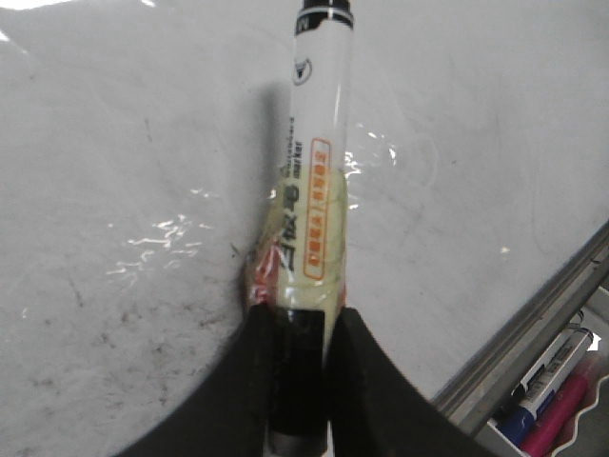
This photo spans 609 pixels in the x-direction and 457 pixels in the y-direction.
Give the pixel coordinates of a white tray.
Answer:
(496, 439)

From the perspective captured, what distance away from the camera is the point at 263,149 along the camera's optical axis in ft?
0.443

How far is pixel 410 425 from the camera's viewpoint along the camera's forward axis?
0.069 m

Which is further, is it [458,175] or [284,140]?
[458,175]

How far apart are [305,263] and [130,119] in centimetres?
5.6

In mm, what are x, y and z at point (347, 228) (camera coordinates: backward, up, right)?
(-151, -6, 14)

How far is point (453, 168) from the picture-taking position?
0.615 ft

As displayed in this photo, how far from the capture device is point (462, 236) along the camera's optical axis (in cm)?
18.4

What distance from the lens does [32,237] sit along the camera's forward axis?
0.325ft

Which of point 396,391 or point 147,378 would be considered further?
point 147,378

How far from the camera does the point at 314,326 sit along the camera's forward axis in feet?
0.335

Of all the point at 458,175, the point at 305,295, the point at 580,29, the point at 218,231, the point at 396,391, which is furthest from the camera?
the point at 580,29

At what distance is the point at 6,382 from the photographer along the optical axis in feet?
0.301

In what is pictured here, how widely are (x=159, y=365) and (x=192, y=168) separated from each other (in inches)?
1.90

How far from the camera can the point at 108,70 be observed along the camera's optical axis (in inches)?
4.49

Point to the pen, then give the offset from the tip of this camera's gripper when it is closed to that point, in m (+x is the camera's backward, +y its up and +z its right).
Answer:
[318, 144], offset (0.012, 0.047, 0.003)

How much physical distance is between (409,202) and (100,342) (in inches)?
4.36

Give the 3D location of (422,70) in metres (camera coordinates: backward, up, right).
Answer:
(-0.186, 0.055, 0.046)

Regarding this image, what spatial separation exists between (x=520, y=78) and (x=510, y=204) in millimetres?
67
